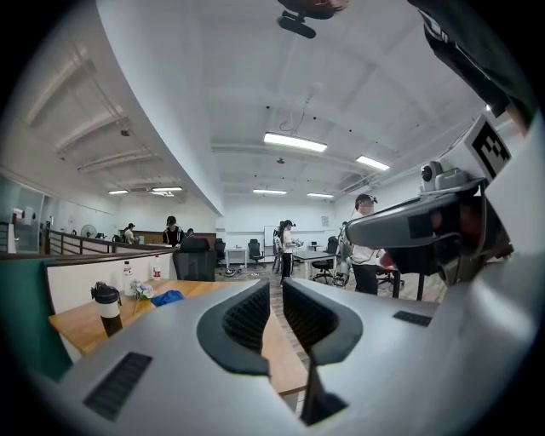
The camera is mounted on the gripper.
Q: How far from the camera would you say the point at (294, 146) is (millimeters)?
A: 3093 mm.
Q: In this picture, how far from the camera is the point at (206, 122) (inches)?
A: 83.7 in.
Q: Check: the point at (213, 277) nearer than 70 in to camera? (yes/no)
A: Yes.
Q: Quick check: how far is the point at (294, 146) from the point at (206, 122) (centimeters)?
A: 216.7 cm.
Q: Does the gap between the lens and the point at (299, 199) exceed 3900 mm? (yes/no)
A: Yes.
